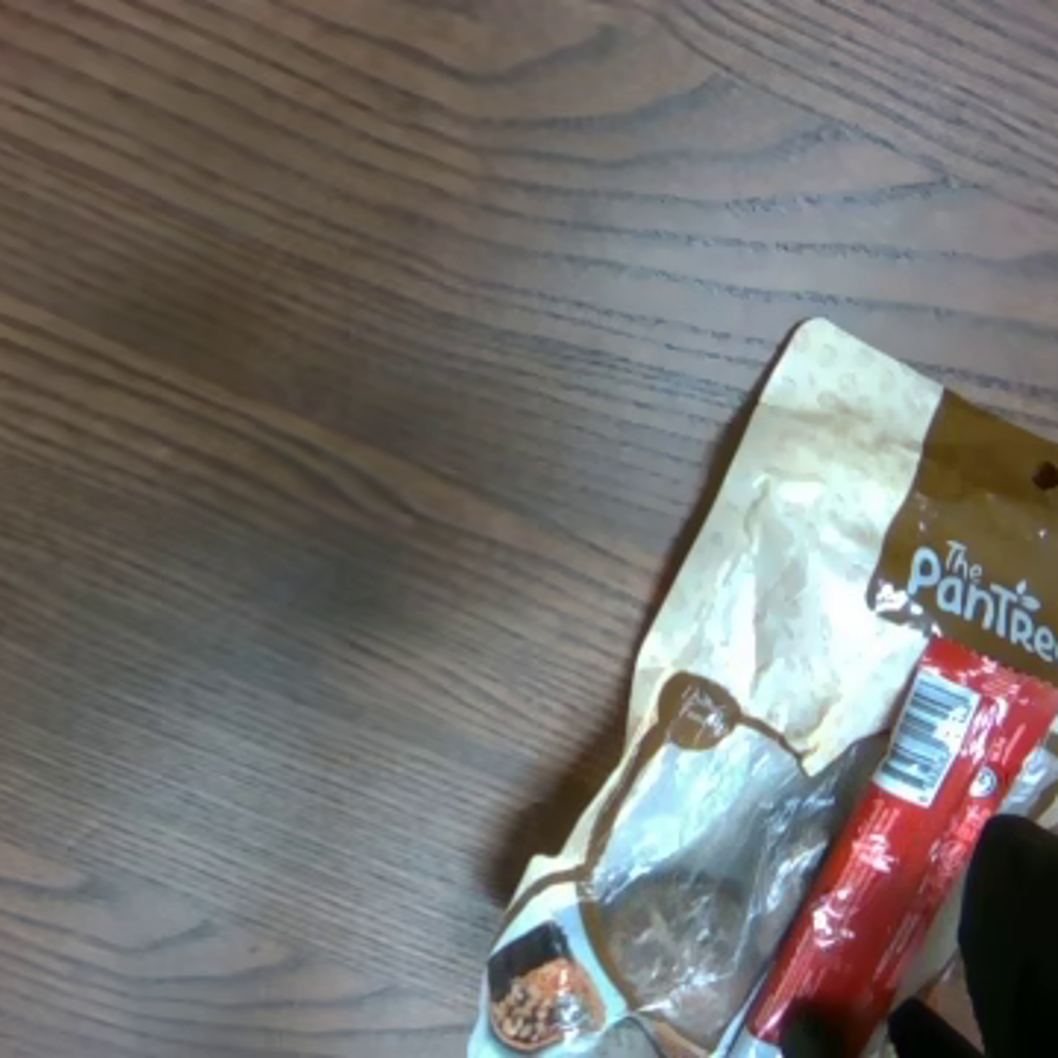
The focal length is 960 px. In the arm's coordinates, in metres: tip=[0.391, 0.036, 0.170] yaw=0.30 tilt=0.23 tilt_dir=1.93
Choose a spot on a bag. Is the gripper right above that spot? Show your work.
Bag: at (794, 589)
Where the gripper would land: (454, 513)
Error right in the image: about 0.089 m
Error up in the image: about -0.015 m
Image right, in the arm's axes = (cos(yaw), sin(yaw)) = (cos(0.30), sin(0.30)) = (0.955, 0.296)
Image up, in the arm's axes = (-sin(yaw), cos(yaw)) = (-0.296, 0.955)
Move = error right * image right + error up * image up = 0.089 * (0.955, 0.296) + (-0.015) * (-0.296, 0.955) = (0.089, 0.012) m
Goal = tip + move = (0.391, 0.036) + (0.089, 0.012) = (0.480, 0.048) m
Distance to move = sqrt(0.089^2 + 0.012^2) = 0.090 m
Lined up (within 0.02 m)? 0.090 >= 0.02, so no
